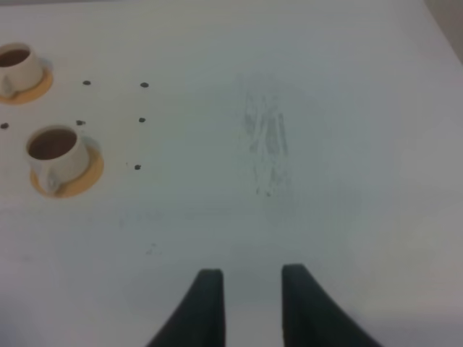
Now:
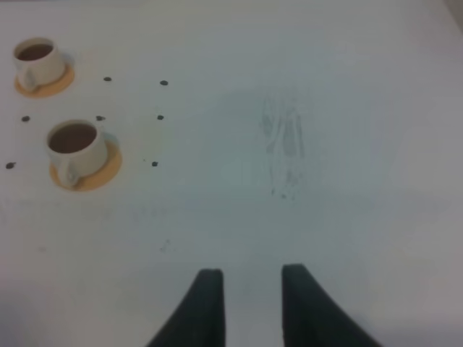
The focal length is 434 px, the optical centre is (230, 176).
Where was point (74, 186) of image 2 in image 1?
[55, 193]
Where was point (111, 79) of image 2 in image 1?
[90, 83]
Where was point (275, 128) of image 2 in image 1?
[258, 127]
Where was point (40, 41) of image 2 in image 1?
[16, 47]
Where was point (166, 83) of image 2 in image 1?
[147, 85]
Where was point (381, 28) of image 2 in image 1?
[359, 24]
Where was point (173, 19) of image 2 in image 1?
[152, 20]
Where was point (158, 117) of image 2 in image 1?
[140, 120]
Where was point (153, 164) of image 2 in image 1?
[136, 167]
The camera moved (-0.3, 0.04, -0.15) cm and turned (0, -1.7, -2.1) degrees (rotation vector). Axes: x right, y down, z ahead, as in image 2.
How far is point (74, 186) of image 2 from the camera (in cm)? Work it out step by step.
Match in image 1: (55, 193)
Lens distortion: small
With the camera's turn undone = (55, 193) rotated by (0, 1.7, 2.1) degrees = (69, 187)
Parallax in x = 69 - 74 = -5 px, too small to triangulate
Depth by eye ≈ 44.5 cm
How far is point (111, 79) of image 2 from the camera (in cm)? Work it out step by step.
Match in image 1: (90, 83)
Lens distortion: small
With the camera's turn undone = (90, 83) rotated by (0, 1.7, 2.1) degrees = (108, 79)
Parallax in x = 108 - 111 = -3 px, too small to triangulate
Depth by eye ≈ 56.1 cm
